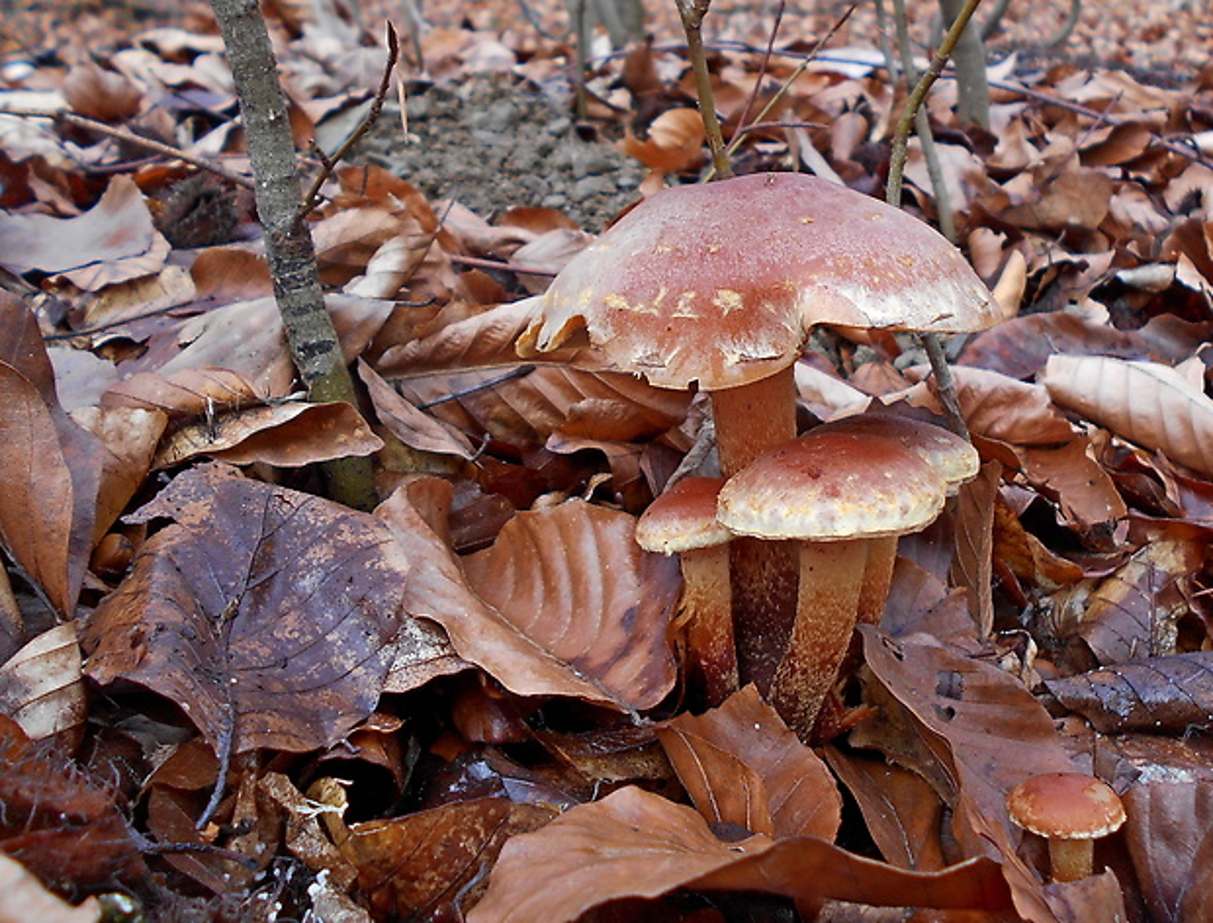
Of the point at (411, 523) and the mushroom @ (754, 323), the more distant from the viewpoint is the point at (411, 523).
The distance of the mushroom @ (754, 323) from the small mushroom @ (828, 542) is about 1.8 in.
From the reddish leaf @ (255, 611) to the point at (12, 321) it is 3.0 in.
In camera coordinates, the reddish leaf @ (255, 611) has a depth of 8.6 in.
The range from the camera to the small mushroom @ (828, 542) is 8.9 in.
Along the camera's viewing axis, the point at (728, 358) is 8.1 in out.
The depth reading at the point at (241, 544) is 8.9 in.
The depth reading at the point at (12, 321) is 9.3 in.
